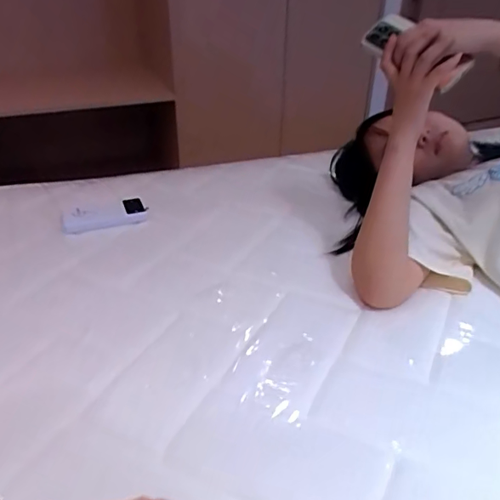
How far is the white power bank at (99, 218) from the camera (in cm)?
88.5
